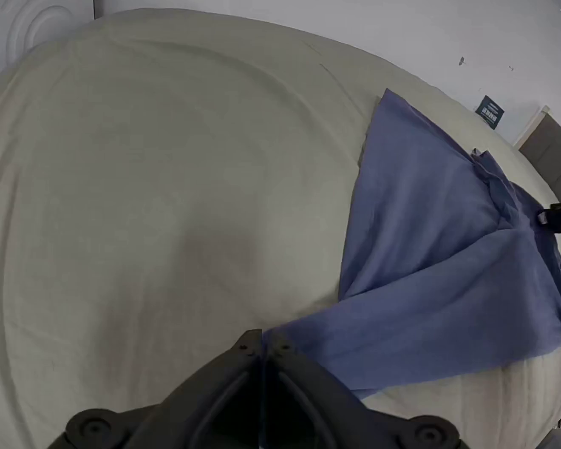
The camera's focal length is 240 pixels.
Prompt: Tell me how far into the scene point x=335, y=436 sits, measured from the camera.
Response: Roughly 0.044 m.

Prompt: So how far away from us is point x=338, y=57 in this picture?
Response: Roughly 0.488 m.

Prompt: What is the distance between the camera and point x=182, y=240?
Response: Around 0.139 m.

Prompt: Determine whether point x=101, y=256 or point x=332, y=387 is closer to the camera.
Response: point x=332, y=387

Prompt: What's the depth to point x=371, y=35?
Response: Approximately 0.711 m.

